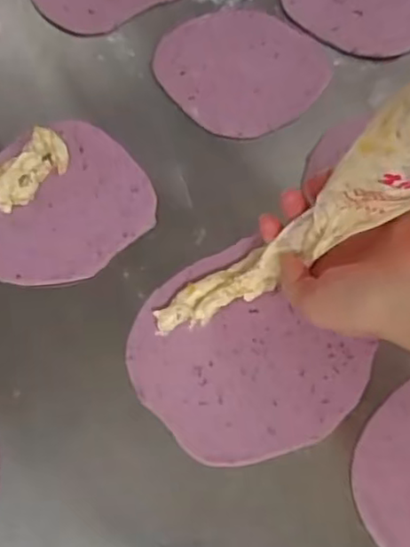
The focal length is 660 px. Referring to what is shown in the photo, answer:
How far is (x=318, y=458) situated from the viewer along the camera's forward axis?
0.42 meters

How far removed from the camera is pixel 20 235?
0.47 metres

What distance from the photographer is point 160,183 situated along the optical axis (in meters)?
0.50

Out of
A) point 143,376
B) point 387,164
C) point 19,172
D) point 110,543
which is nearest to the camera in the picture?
point 387,164

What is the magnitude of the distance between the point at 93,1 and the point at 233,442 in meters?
0.40

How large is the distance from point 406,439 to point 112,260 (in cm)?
22.5

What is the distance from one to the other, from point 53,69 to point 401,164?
1.183 ft

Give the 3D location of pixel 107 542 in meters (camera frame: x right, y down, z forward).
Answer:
(-0.058, 0.157, 0.389)

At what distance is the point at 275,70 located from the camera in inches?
21.74

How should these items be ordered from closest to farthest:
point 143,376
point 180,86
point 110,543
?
point 110,543 < point 143,376 < point 180,86

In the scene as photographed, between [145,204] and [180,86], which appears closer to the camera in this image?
[145,204]

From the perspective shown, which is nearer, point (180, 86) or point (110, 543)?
point (110, 543)

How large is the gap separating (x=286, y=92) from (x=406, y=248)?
228 millimetres

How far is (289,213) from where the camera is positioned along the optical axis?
1.378 feet

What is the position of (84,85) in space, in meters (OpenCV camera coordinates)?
(-0.102, -0.158, 0.541)

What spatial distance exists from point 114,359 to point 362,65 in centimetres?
33.2

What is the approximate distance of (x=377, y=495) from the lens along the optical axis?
0.41 m

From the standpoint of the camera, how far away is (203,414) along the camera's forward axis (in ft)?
1.39

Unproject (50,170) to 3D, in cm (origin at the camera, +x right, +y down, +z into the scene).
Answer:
(-11.9, -7.9, 49.3)

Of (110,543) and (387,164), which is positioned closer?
(387,164)

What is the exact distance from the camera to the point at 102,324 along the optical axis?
0.45 m

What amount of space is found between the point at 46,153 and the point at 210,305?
175 millimetres

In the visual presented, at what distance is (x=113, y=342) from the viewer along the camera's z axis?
44.4 centimetres
